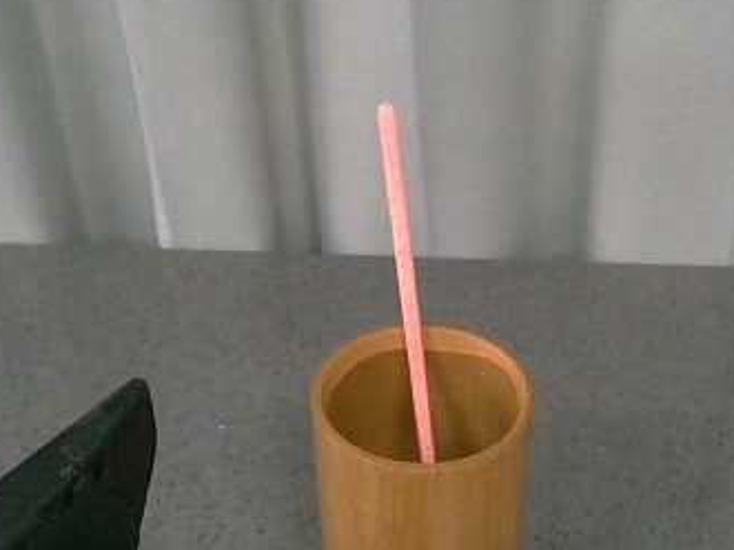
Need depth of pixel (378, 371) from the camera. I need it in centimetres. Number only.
35.7

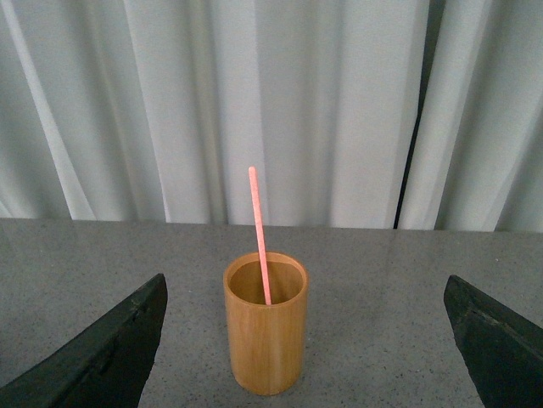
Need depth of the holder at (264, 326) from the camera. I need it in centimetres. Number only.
30.1

